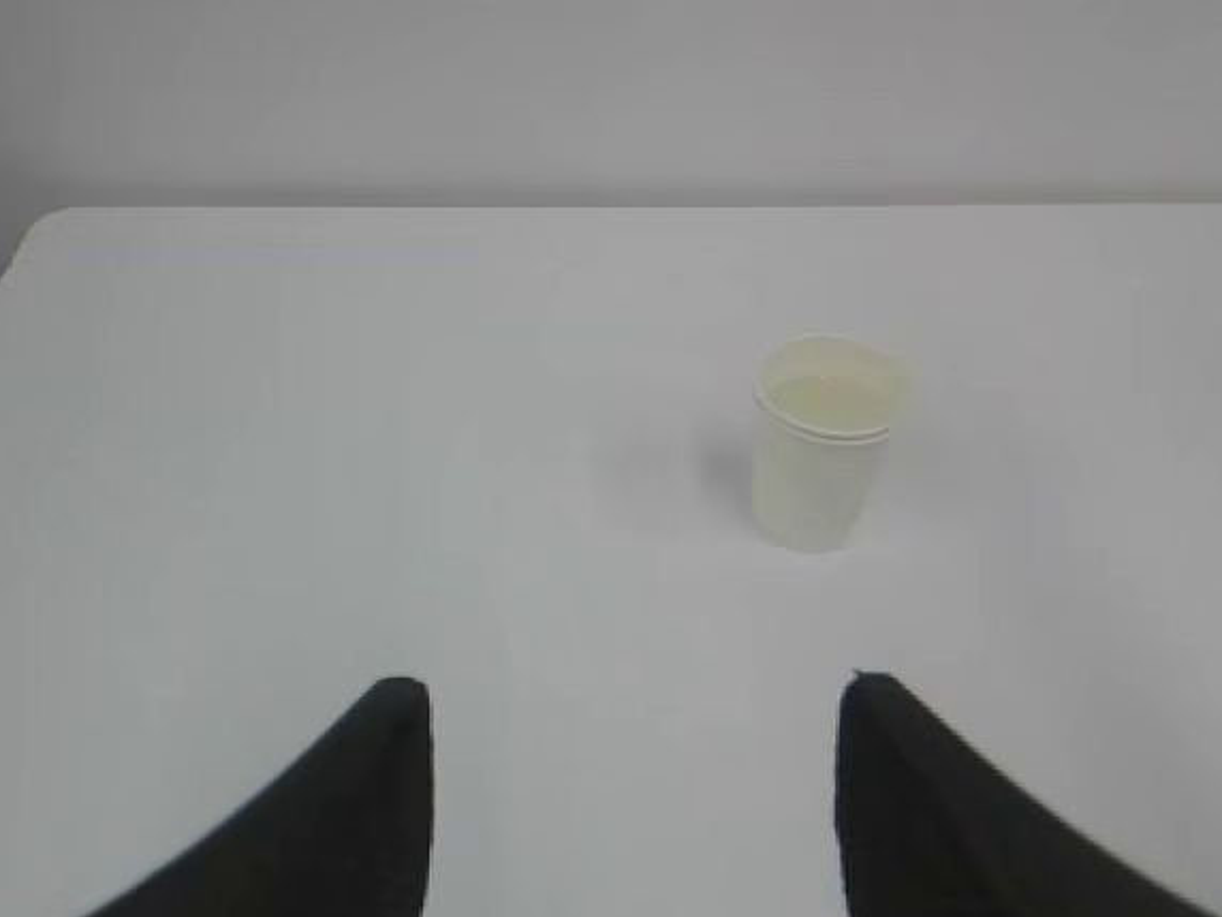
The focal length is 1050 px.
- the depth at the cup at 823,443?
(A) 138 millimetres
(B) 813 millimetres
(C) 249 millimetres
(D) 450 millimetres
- (D)
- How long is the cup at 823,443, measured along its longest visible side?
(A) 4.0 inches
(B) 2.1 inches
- (A)
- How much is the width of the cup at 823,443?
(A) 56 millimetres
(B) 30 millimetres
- (A)
